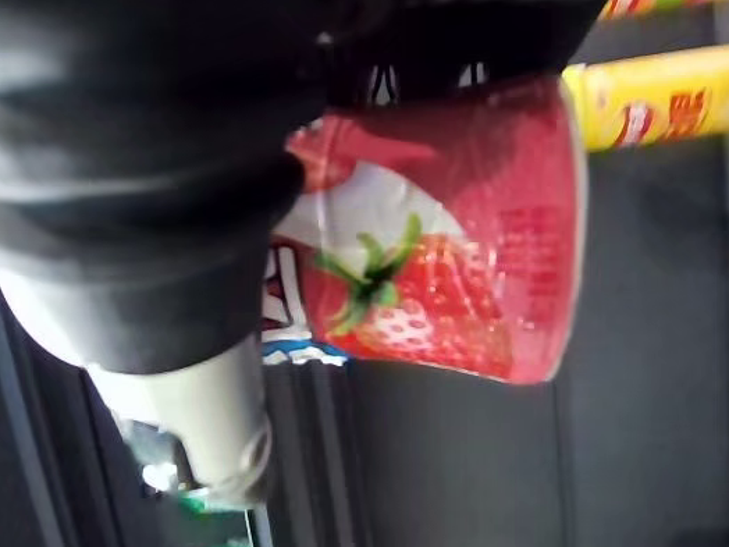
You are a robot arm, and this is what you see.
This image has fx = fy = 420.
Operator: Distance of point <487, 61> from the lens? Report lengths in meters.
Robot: ~0.087 m
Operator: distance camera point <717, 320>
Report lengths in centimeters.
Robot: ~47.1 cm
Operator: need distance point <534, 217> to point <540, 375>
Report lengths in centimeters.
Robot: ~3.4 cm
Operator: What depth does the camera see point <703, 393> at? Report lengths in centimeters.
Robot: ~49.0 cm
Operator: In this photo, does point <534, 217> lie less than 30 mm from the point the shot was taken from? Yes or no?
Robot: No
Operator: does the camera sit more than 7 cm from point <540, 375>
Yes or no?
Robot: Yes
